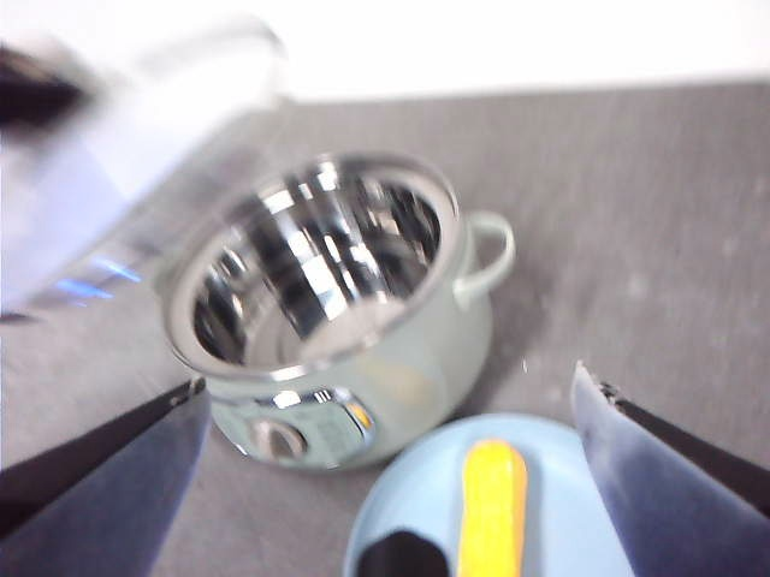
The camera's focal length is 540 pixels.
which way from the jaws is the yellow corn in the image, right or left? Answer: right
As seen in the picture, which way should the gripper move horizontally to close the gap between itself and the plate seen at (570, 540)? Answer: right
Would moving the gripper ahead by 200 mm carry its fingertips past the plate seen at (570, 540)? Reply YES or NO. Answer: YES
